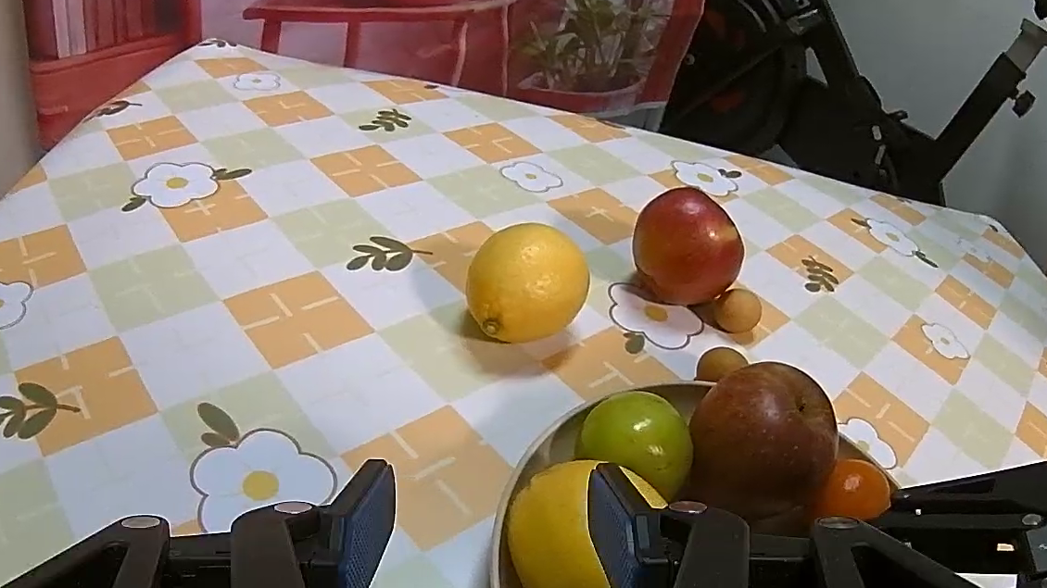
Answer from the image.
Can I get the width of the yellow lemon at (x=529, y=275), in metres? It measures about 0.06 metres.
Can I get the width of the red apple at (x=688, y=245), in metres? It measures about 0.06 metres.
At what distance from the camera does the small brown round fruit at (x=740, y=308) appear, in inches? Roughly 14 inches.
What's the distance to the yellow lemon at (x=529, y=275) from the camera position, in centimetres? 31 centimetres or so.
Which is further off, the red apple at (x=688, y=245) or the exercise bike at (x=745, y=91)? The exercise bike is further.
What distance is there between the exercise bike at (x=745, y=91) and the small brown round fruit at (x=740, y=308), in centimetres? Best guess: 120 centimetres.
